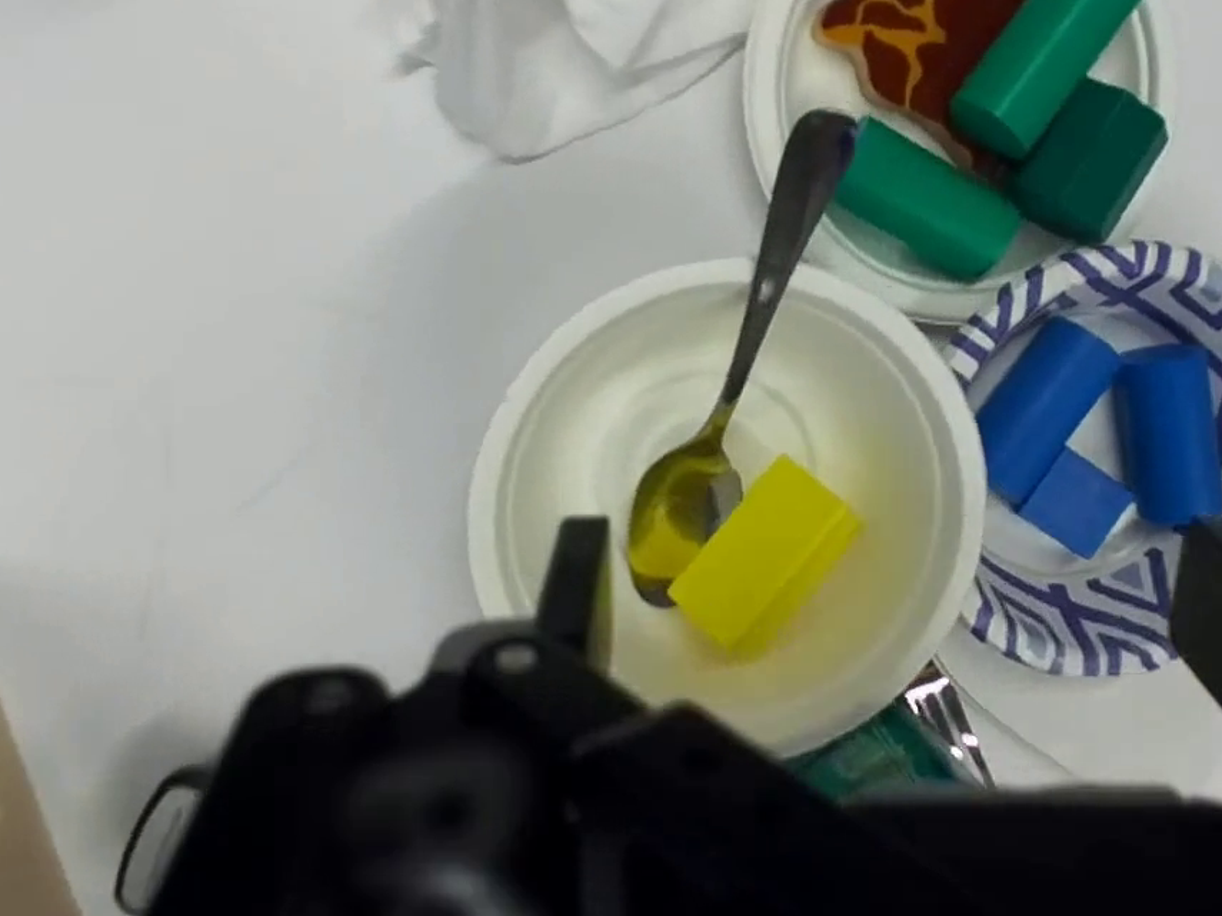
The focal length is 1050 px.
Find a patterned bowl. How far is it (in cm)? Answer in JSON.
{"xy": [1069, 610], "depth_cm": 37.7}
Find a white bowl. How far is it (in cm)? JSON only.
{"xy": [853, 403], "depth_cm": 33.5}
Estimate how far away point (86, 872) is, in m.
0.350
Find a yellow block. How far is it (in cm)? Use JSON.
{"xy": [765, 560], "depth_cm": 32.8}
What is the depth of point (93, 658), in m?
0.335
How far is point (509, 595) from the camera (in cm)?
29.4
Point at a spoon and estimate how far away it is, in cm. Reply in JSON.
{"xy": [689, 489], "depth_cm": 33.5}
